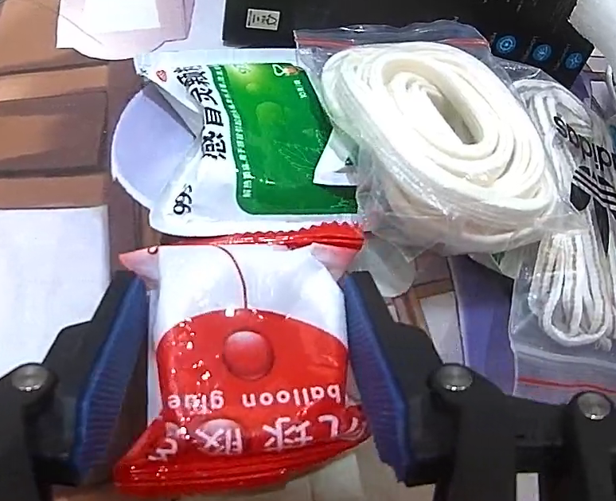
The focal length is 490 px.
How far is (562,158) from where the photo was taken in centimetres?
14.5

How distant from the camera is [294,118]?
0.505 ft

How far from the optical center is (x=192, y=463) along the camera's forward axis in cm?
9.8

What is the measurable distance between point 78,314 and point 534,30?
0.679 feet

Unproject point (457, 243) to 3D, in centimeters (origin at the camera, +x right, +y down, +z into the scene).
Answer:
(3.8, -0.1, 12.2)

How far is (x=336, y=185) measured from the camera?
0.147 m

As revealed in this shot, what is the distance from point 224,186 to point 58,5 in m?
0.128

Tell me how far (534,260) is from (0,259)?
155mm

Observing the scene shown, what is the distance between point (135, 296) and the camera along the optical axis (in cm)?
10.6

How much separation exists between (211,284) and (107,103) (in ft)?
0.289

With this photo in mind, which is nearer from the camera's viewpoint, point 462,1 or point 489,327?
point 489,327

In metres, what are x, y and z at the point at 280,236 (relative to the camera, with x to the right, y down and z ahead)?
(-0.007, -0.004, 0.124)

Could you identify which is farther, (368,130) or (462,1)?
(462,1)

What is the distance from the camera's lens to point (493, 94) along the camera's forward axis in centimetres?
13.9

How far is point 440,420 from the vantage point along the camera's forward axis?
0.256 feet

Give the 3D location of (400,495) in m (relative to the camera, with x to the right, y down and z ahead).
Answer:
(0.026, 0.067, 0.120)

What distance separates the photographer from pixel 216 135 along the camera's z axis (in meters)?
0.137

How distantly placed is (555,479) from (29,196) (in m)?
0.153

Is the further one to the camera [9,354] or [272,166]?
[272,166]

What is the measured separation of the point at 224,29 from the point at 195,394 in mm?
140

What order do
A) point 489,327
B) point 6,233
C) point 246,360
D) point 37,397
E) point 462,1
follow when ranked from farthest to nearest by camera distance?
point 462,1, point 489,327, point 6,233, point 246,360, point 37,397

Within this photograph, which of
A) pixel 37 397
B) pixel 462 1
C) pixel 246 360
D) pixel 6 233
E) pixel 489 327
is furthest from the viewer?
pixel 462 1

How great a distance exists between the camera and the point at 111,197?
140 millimetres
